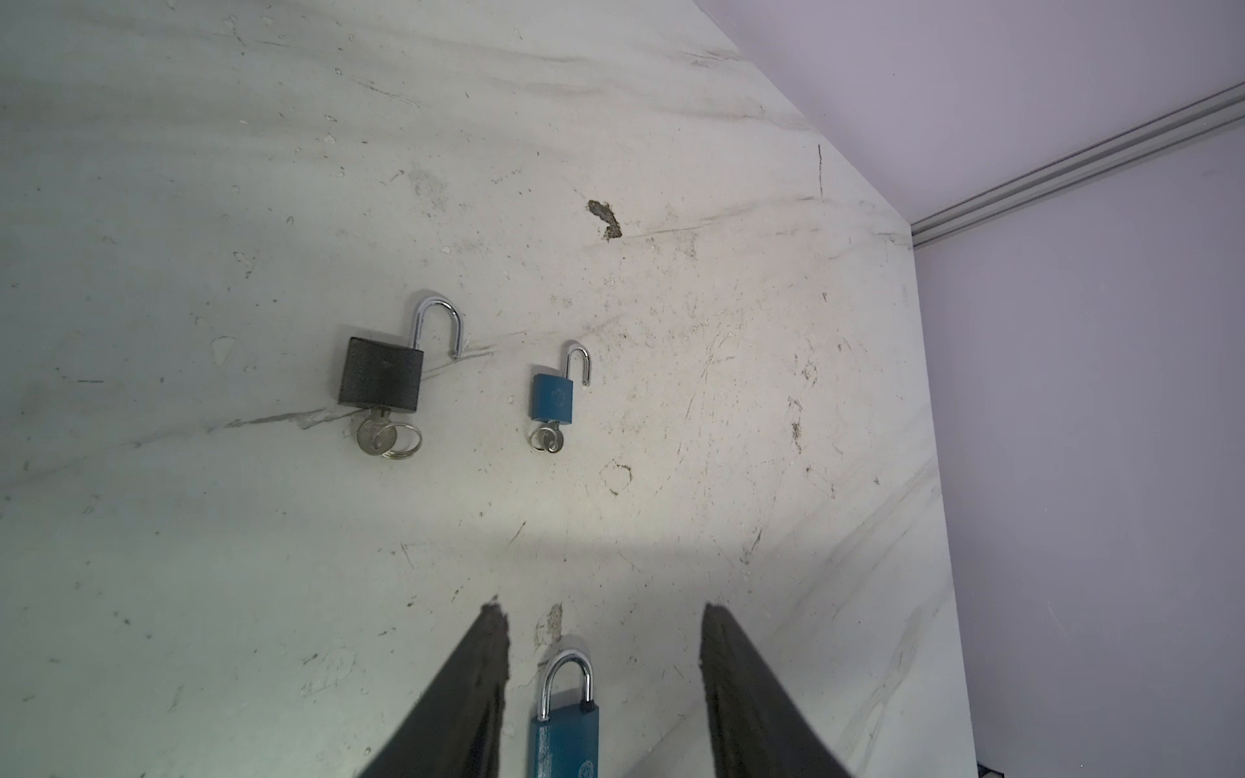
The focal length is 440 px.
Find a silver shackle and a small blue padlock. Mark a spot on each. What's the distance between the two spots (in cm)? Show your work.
Silver shackle: at (568, 655), depth ≈ 23.4 cm
Small blue padlock: at (568, 727), depth ≈ 21.8 cm
Difference in the image plane ≈ 2.5 cm
Depth difference = 23.4 − 21.8 = 1.6 cm
Distance = √(difference in the image plane² + depth difference²) = √(2.5² + 1.6²) = 3.0 cm
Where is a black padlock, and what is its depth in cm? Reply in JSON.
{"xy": [382, 371], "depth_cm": 20.0}
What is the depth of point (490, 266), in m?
0.253
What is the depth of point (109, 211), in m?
0.164
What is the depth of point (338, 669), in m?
0.180
